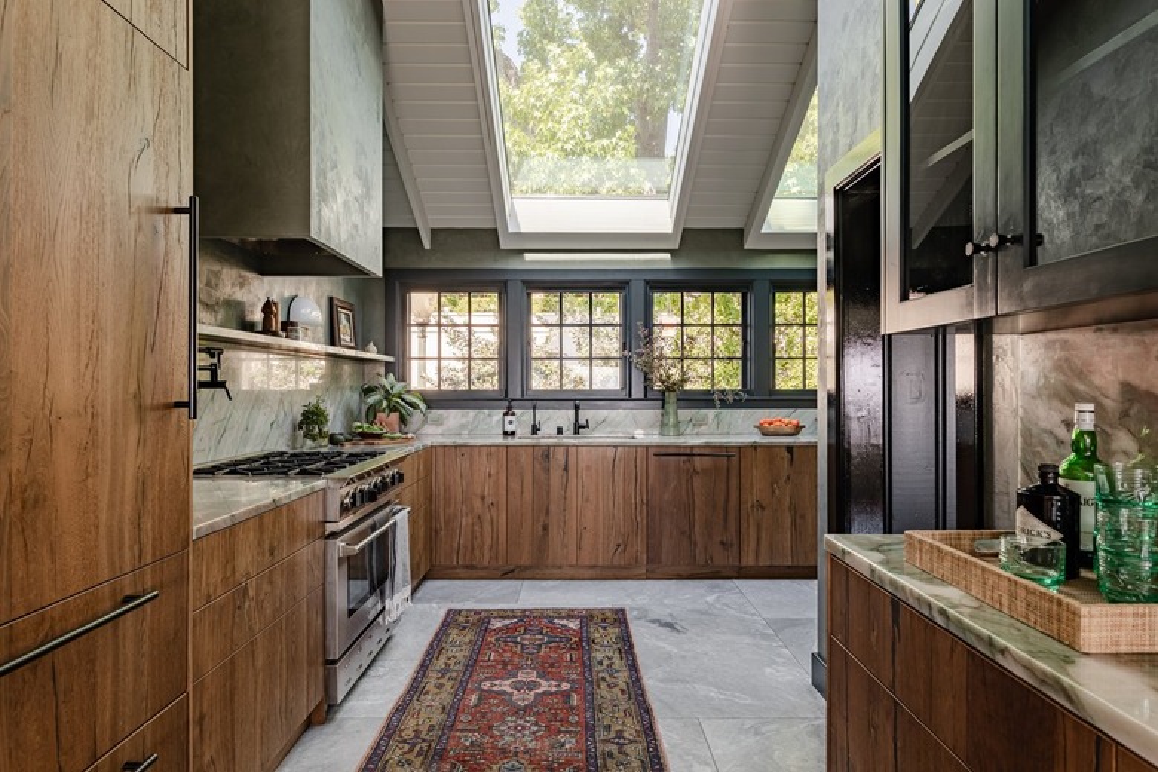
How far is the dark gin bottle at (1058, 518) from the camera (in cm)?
117.6
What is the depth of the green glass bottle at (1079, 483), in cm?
119.1
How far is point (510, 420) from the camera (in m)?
4.805
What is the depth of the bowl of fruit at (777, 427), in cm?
462.9
